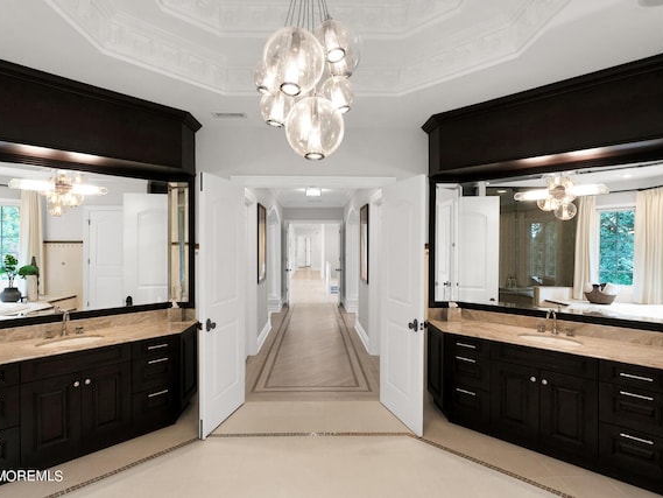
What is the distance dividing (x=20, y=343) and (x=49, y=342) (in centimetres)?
20

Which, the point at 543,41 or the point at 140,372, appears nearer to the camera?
the point at 543,41

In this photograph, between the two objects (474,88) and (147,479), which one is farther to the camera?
(474,88)

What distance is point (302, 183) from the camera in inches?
137

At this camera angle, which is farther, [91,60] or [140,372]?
[140,372]

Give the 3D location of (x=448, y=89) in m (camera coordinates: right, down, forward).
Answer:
(0.94, -1.29, 2.79)

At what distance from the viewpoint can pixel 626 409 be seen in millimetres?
2329

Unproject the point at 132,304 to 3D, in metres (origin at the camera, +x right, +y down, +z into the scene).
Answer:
(-1.93, 0.54, 3.24)

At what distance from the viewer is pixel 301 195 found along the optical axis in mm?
7632

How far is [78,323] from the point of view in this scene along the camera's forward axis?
2.96 m

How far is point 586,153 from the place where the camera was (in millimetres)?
2765

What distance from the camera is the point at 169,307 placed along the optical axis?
341cm

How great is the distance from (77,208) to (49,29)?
1497 mm

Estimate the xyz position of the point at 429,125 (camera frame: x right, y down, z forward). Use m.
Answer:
(0.96, -1.21, 3.38)

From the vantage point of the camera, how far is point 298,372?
4387 millimetres

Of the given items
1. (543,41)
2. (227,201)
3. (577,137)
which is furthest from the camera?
(227,201)

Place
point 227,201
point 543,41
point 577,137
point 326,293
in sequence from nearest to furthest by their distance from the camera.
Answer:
point 543,41
point 577,137
point 227,201
point 326,293

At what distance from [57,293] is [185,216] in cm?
126

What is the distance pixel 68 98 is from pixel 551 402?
170 inches

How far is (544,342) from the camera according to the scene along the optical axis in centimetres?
286

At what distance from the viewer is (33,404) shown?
2273 mm

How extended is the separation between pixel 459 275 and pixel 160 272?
118 inches

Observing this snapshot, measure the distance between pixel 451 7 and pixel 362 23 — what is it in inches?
23.0
